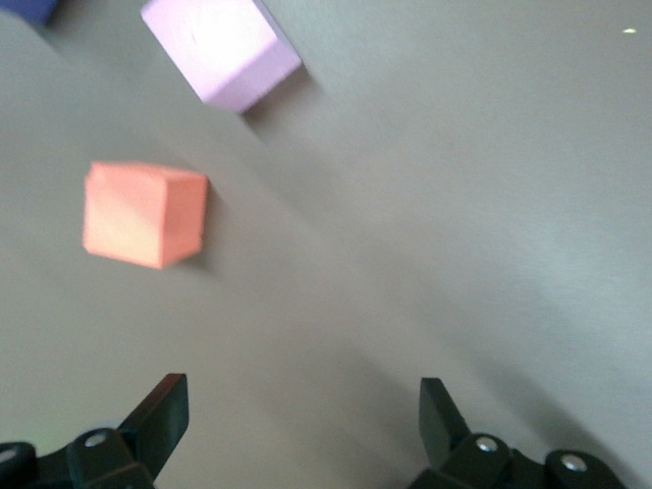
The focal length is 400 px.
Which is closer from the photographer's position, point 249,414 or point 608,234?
point 608,234

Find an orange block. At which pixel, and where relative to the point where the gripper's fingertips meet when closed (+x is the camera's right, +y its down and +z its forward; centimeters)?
(144, 214), offset (-11.4, -8.5, 10.1)

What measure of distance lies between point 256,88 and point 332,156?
0.234 ft

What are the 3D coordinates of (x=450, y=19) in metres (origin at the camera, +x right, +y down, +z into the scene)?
(0.081, -0.152, 0.260)

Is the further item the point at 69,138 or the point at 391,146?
the point at 69,138

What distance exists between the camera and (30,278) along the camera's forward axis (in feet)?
1.19

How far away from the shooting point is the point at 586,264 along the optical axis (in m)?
0.28

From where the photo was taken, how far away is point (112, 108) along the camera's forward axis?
312 millimetres

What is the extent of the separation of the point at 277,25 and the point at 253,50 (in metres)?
0.07

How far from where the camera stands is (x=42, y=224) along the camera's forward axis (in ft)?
1.14

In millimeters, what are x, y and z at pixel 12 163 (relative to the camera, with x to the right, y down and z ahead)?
(-273, -74, 338)

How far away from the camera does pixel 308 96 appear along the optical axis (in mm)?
286

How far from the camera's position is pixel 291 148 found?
29.7cm

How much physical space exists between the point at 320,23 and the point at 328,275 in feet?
0.60

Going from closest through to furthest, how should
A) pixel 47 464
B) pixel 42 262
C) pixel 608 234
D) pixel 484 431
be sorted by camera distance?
pixel 47 464
pixel 608 234
pixel 484 431
pixel 42 262

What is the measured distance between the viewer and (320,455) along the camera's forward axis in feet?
1.18

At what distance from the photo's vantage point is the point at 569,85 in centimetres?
25.8

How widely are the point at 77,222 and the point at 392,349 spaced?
292mm
